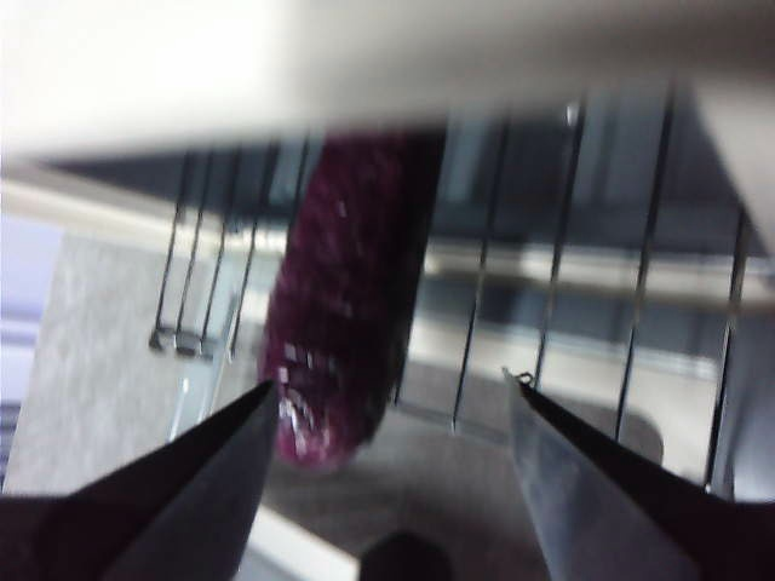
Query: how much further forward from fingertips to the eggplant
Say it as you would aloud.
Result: Three centimetres.
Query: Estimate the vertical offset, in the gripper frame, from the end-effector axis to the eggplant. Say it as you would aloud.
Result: Up: one centimetre.
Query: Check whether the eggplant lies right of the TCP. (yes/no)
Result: No.
